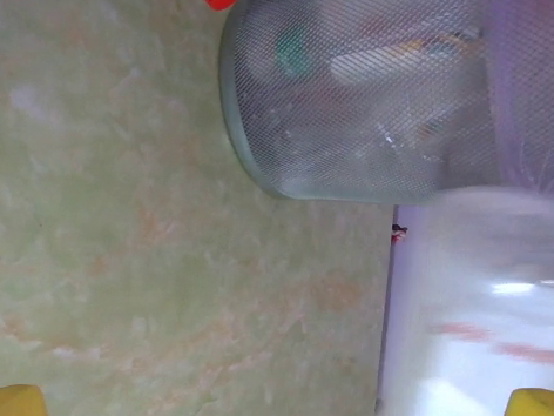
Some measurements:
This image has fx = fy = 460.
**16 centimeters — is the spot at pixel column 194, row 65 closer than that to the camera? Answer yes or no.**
No.

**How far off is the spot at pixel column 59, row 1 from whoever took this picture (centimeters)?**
27.9 centimeters.

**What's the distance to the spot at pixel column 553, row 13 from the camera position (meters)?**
0.252 meters.

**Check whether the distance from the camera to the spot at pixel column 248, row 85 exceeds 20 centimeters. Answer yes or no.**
Yes.

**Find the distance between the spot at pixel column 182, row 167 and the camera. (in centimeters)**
36.5 centimeters.

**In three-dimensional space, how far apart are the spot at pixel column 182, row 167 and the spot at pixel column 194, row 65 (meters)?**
0.084 meters.

